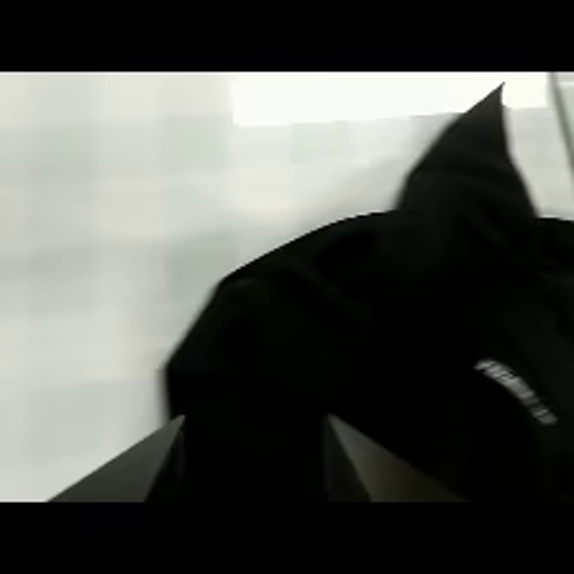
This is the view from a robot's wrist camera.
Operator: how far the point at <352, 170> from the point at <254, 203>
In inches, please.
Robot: 3in
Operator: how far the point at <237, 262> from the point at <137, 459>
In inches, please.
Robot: 8in
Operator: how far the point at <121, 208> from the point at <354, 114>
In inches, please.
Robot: 6in
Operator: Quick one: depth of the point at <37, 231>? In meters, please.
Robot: 0.35m
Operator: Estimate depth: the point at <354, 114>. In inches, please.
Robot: 15in
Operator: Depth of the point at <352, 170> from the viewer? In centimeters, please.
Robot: 37cm
